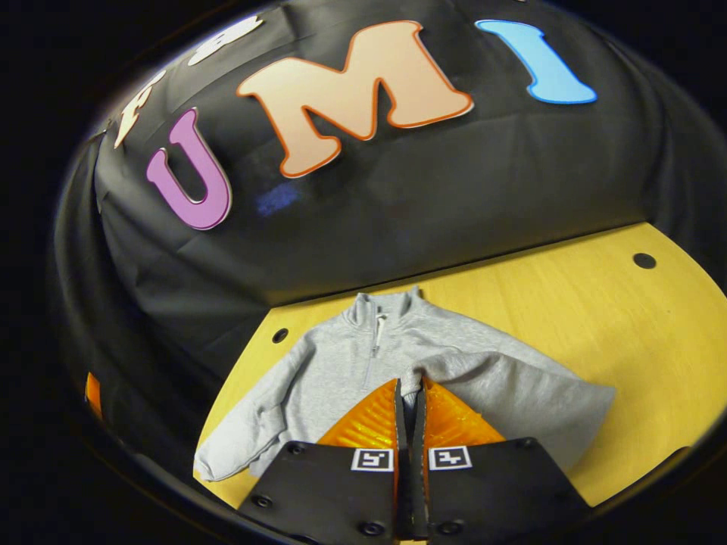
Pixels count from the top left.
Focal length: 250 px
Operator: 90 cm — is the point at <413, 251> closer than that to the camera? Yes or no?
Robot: Yes.
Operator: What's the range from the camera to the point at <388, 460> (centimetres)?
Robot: About 5.4 cm.
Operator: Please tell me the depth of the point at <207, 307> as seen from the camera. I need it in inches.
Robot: About 24.9 in.
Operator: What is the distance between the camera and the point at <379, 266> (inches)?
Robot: About 21.8 in.
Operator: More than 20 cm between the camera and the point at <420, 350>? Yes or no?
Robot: Yes.
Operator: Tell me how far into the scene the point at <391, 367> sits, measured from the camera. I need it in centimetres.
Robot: About 36.7 cm.
